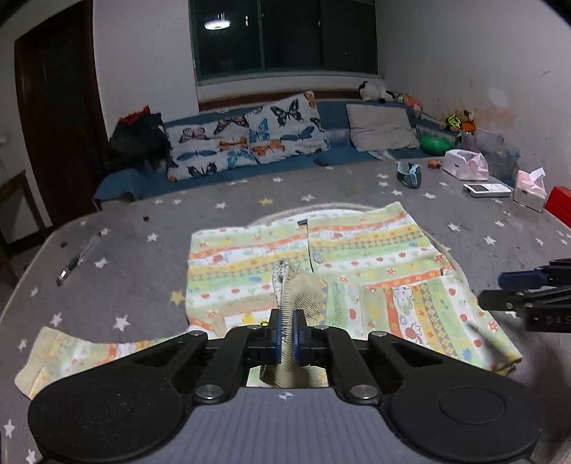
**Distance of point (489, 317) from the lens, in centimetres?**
22.0cm

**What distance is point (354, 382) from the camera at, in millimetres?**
64mm

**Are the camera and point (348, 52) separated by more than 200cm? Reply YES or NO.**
YES

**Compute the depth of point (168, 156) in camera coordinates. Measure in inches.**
63.8in

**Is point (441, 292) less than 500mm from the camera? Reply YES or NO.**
YES

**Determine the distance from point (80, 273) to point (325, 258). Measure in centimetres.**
38.3cm

